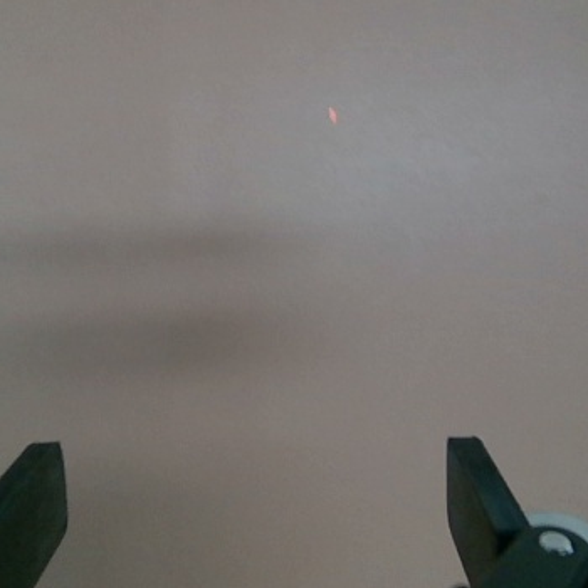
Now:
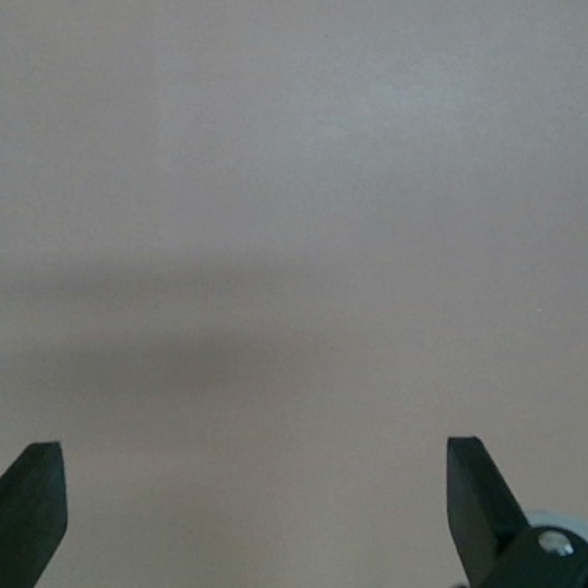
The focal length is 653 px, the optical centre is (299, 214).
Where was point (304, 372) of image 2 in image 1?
[333, 577]
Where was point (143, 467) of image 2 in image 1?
out of view
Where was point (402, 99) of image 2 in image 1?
[447, 276]
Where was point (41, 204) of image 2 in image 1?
[40, 385]
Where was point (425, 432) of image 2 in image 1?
out of view
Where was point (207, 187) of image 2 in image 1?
[227, 370]
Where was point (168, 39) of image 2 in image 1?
[187, 206]
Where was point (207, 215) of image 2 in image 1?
[226, 401]
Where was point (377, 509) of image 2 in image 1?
out of view
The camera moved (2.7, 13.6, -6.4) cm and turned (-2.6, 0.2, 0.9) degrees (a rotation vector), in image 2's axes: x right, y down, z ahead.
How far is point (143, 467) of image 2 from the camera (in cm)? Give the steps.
In image 1: out of view, so can't triangulate
Depth by eye ≈ 65.3 cm
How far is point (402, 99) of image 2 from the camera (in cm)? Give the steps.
In image 1: (447, 276)
Lens distortion: small
Corrected for the turn = (447, 276) rotated by (2.6, -0.2, -0.9) degrees = (445, 244)
Parallax in y = 244 − 99 = 145 px
Pixels from centre = 244 − 214 = 30 px
Depth = (focal length × move down − pixels from centre × move ahead) ÷ parallax = (653 × 13.6 − 30 × (-6.4)) ÷ 145 = (8880.8 − (-192)) ÷ 145 = 9072.8 ÷ 145 = 62.6 cm
